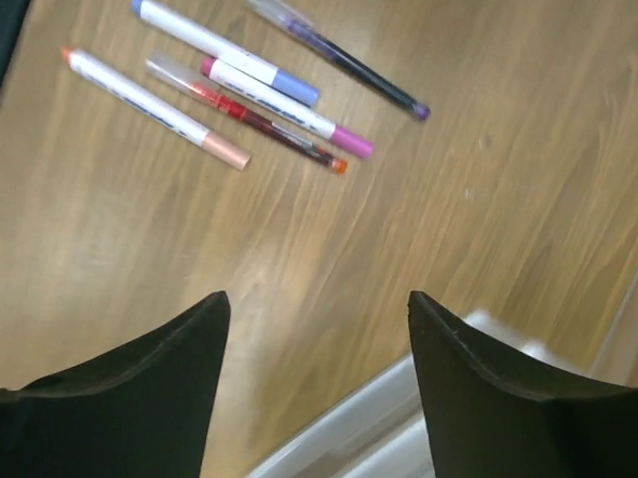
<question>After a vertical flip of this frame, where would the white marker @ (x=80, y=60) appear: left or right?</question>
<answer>left</answer>
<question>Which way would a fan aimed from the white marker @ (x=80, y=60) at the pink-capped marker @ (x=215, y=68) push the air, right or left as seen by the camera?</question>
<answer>right</answer>
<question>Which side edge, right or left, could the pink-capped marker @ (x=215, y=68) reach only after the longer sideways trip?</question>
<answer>right</answer>
